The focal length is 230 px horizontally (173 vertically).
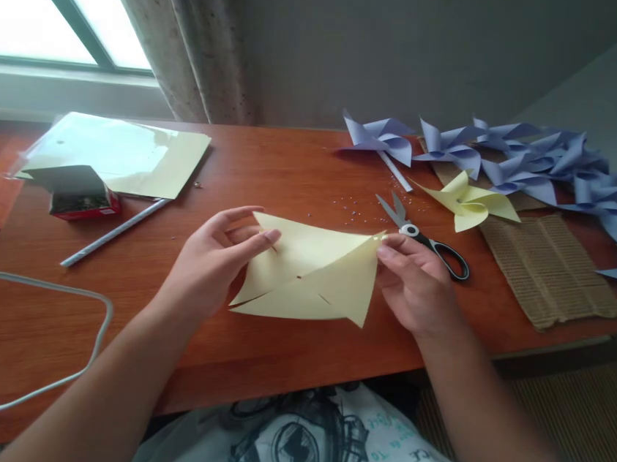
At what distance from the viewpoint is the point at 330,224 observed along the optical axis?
32.9 centimetres

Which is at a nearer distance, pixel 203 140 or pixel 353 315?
pixel 353 315

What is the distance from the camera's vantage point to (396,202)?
0.357m

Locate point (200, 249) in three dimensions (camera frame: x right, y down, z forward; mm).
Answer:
(-94, 21, 203)

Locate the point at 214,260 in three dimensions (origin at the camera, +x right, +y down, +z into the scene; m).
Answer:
(-0.078, 0.032, 0.193)

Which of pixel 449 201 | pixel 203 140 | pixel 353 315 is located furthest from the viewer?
pixel 449 201

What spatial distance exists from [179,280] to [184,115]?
1.238 m

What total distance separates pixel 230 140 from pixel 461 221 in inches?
15.47

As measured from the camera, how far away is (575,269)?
1.206ft

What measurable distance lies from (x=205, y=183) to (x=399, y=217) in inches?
11.34

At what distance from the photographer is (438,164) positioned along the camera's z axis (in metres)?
0.426

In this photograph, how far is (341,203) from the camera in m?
0.350

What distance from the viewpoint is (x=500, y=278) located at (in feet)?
1.098

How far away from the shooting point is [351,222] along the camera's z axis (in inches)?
13.29

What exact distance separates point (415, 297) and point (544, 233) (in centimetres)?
37.5

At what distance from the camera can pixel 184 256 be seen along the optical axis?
7.96 inches

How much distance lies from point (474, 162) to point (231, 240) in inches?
17.73

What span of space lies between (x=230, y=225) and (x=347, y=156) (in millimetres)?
266

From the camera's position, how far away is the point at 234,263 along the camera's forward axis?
0.651ft

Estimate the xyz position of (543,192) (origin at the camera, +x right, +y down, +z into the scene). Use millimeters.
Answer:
(417, -91, 403)

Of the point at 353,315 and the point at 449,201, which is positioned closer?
the point at 353,315

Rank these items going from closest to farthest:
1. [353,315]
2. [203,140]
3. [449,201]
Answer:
[353,315] < [203,140] < [449,201]
